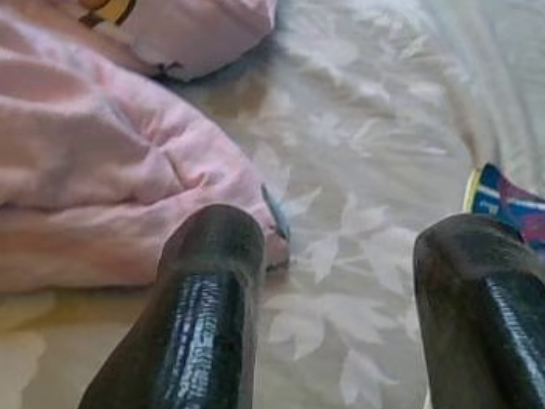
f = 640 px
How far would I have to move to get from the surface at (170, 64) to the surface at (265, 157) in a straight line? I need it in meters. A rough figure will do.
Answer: 0.09 m
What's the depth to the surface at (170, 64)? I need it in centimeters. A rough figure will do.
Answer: 41 cm
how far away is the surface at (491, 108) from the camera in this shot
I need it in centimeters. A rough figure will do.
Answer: 50 cm
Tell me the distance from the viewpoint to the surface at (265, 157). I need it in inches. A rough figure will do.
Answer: 16 in
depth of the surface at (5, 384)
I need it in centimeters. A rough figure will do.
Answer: 28 cm
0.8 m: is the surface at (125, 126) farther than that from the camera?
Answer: nope
